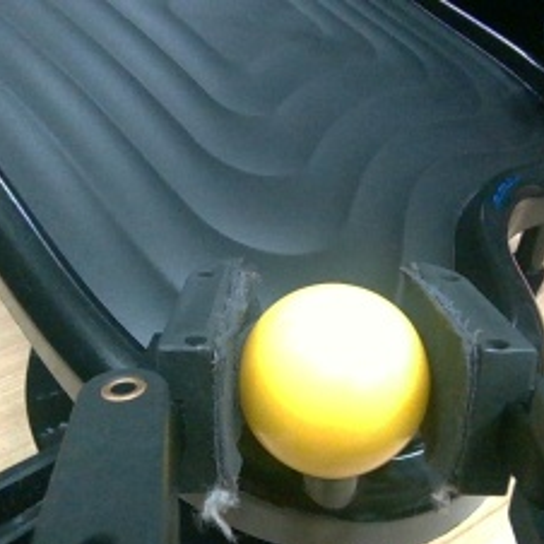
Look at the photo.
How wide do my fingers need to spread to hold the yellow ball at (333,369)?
3.1 cm.
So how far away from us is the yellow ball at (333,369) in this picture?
8.2 cm.
